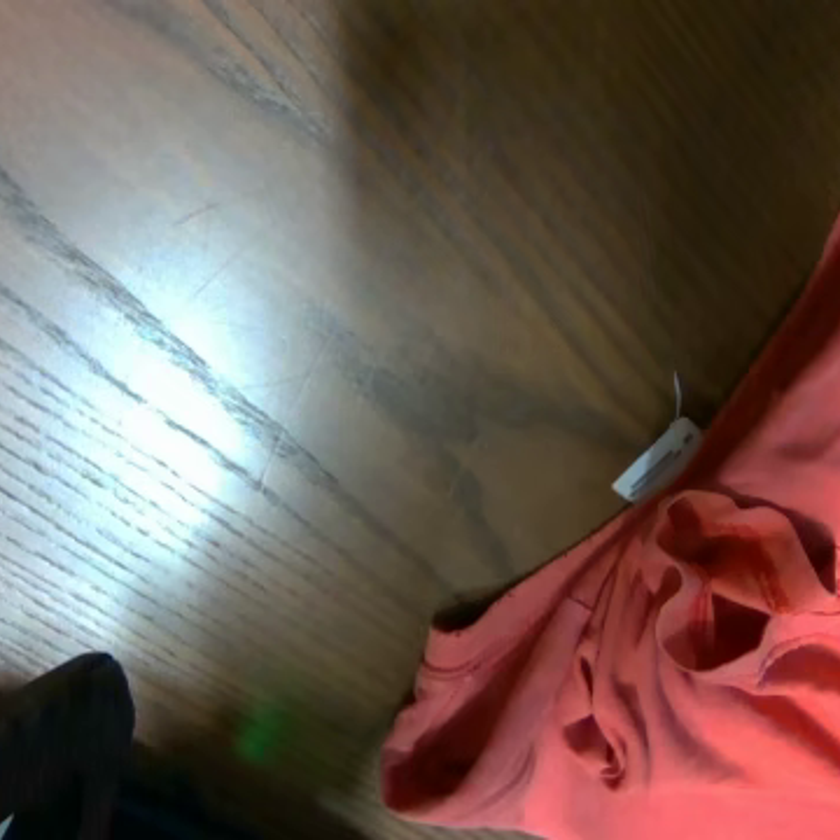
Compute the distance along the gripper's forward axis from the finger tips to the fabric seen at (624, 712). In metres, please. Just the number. 0.11
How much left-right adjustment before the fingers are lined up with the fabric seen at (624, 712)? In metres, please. right: 0.04
